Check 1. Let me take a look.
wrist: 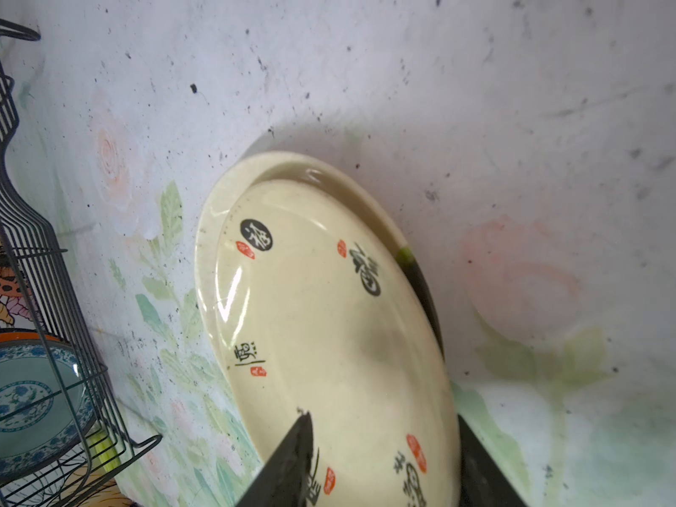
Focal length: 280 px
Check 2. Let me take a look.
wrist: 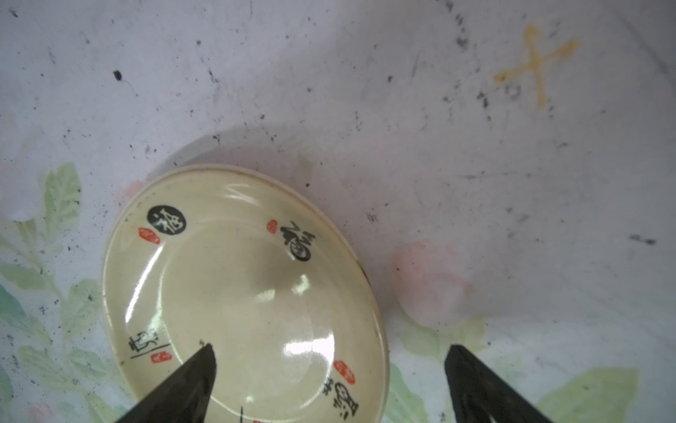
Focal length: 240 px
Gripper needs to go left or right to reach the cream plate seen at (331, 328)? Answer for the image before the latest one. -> left
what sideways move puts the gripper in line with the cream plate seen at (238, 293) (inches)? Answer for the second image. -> 1.9 inches to the left
